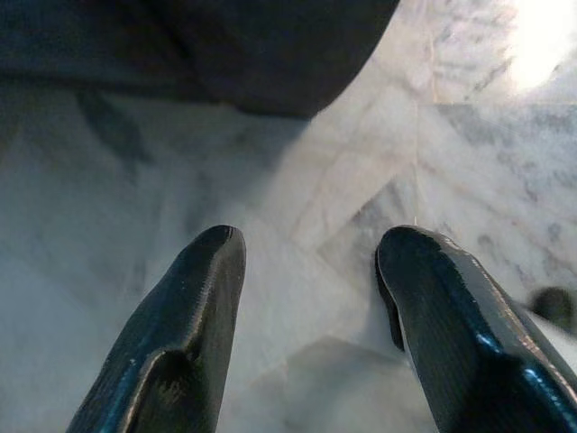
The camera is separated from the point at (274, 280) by 64 centimeters.
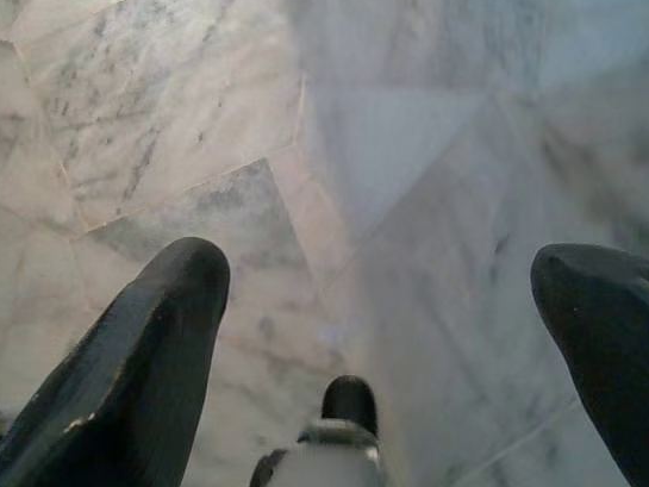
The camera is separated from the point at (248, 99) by 68 centimeters.
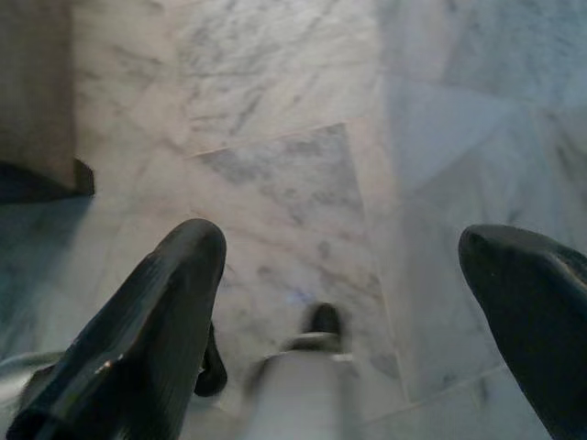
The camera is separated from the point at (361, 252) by 65 centimeters.
